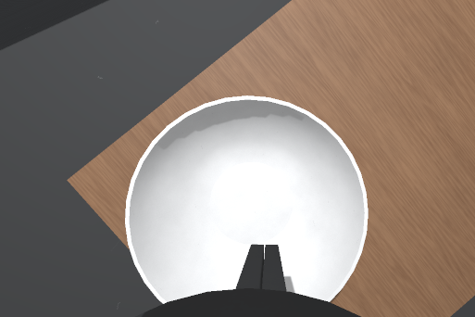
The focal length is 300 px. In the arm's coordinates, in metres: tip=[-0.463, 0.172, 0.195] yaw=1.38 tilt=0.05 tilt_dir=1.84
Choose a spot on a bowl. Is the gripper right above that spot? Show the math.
Bowl: at (244, 199)
Going straight down, the gripper lands at: (262, 205)
Error right in the picture ≈ -0.016 m
Error up in the picture ≈ 0.006 m
Picture right, in the arm's axes = (cos(yaw), sin(yaw)) = (cos(1.38), sin(1.38)) = (0.190, 0.982)
Picture up, in the arm's axes = (-sin(yaw), cos(yaw)) = (-0.982, 0.190)
Move = error right × picture right + error up × picture up = -0.016 × (0.190, 0.982) + 0.006 × (-0.982, 0.190) = (-0.009, -0.015) m
Goal = tip + move = (-0.463, 0.172) + (-0.009, -0.015) = (-0.472, 0.157) m
Length of the move = √((-0.009)² + (-0.015)²) = 0.017 m
Lined up (within 0.02 m)? 0.017 < 0.02, so yes
